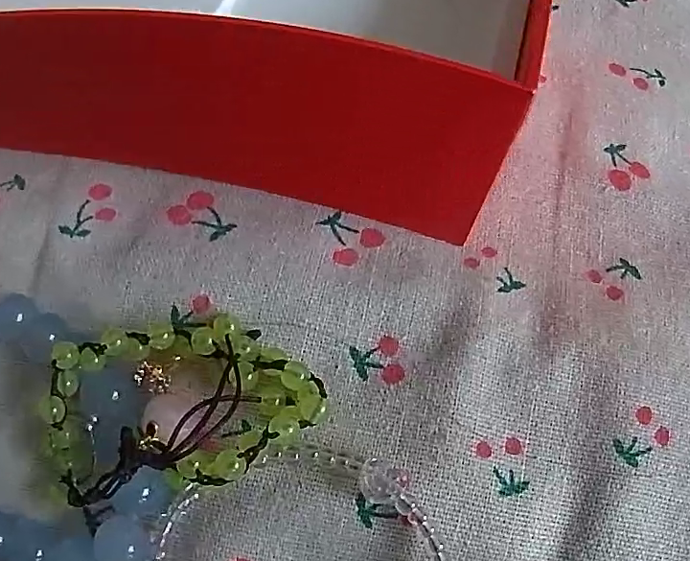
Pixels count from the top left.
Camera-to-point <4, 186> range, in millimetres? No need to be exact. Return JSON.
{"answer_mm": 141}
How far from point <390, 136> is point <39, 510>, in millimetres? No need to be exact. Return JSON.
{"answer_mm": 104}
Length of the straight line joining point <285, 364> and point <76, 233>, in millimetres? No need to be exact. Return JSON.
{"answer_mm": 65}
For this image, determine the depth of point <260, 99>. [millimetres] No need to be exact. Return JSON.
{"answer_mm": 106}
